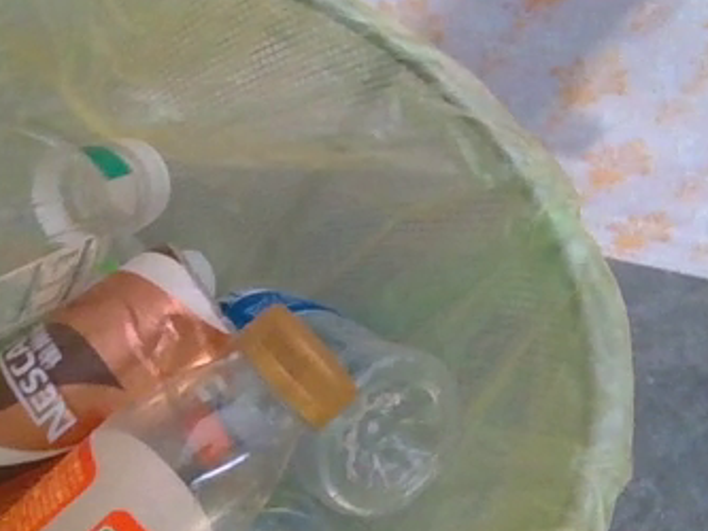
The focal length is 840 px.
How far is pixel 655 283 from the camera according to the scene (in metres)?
0.77

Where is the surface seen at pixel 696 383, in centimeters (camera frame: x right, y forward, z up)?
(27.3, 71.6, -9.7)

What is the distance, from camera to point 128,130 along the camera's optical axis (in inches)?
13.62

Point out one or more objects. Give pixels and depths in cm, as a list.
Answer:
- green cap [111,162]: 32.4 cm

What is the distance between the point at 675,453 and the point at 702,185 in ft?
0.69

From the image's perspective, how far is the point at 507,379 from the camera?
0.962 feet

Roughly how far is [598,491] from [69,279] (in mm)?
183

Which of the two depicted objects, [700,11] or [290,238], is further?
[700,11]

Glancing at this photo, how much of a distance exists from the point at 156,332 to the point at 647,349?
21.04 inches

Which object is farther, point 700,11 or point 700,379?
point 700,379

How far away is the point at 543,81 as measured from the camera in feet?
1.95

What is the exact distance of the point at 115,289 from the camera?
0.929 ft

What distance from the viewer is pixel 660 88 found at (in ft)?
2.01

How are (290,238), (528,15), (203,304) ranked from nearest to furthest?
(203,304) → (290,238) → (528,15)

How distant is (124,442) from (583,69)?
44.5 centimetres

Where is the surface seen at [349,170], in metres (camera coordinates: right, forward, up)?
(-0.003, 0.339, 0.037)

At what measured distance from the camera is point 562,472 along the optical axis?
0.24 meters

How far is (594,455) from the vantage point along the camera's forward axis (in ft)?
0.78
